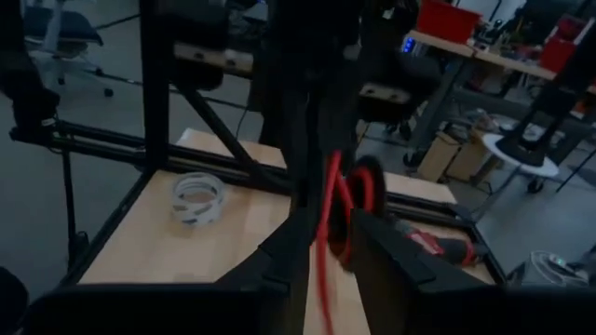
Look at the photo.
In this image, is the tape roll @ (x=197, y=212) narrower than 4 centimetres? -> Nope
